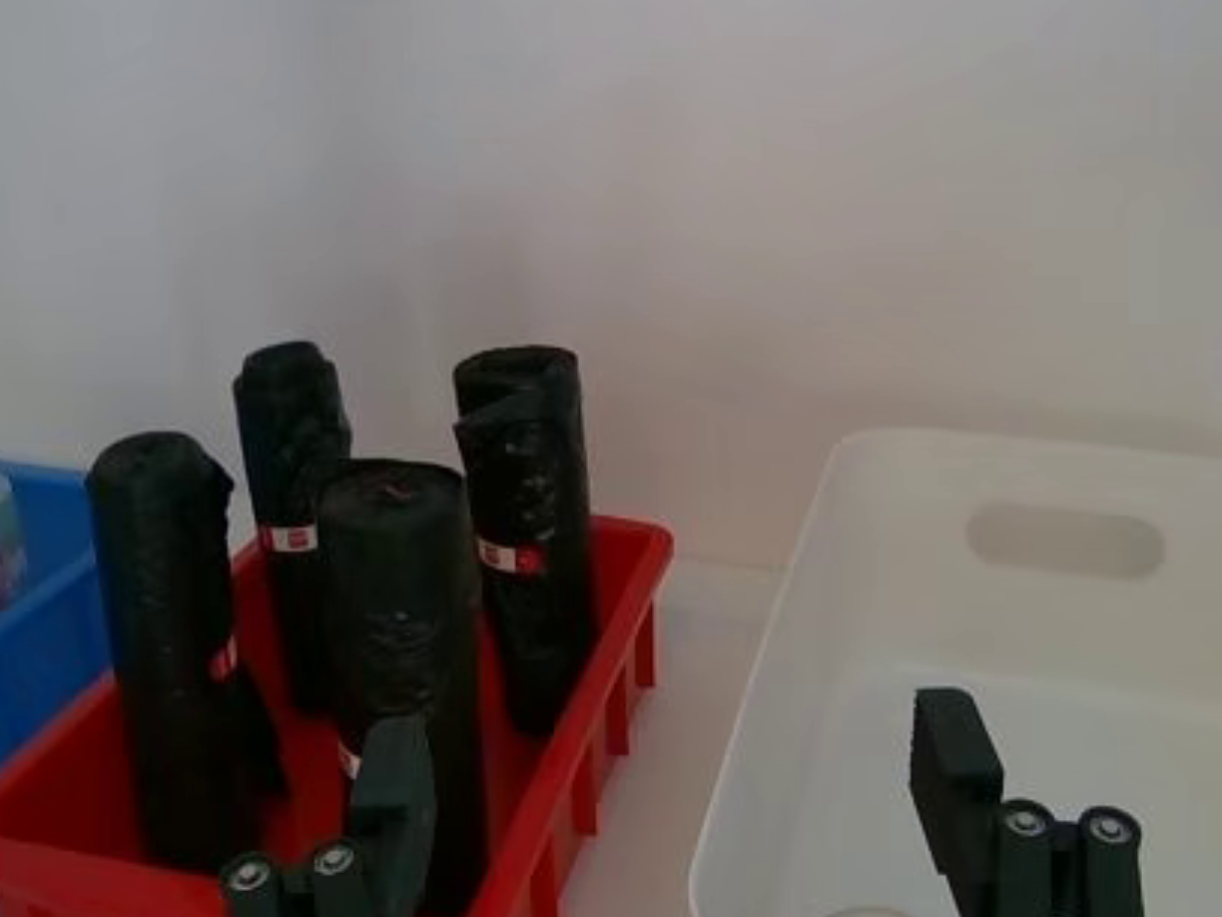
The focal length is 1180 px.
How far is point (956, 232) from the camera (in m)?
0.524
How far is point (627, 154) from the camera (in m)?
0.555
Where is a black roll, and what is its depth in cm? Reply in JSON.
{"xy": [519, 394], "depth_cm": 42.6}
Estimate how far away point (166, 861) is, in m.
0.404
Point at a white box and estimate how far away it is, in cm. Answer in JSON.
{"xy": [1184, 642], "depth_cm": 48.6}
